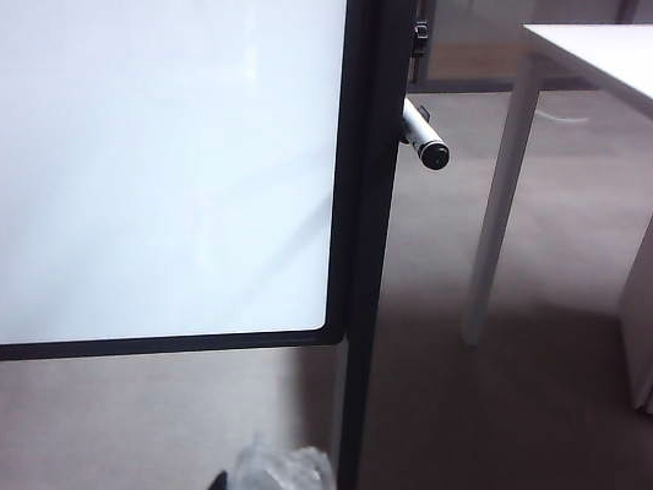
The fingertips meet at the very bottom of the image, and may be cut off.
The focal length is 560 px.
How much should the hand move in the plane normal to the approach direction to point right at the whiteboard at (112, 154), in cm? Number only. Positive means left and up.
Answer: (10.9, -4.6)
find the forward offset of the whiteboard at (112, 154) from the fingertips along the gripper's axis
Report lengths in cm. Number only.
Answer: 27.5
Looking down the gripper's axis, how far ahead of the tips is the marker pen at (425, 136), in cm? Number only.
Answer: 25.8
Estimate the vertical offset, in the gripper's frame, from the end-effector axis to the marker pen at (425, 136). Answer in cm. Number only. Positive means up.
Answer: -2.6
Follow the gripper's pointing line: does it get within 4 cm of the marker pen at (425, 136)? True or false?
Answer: False
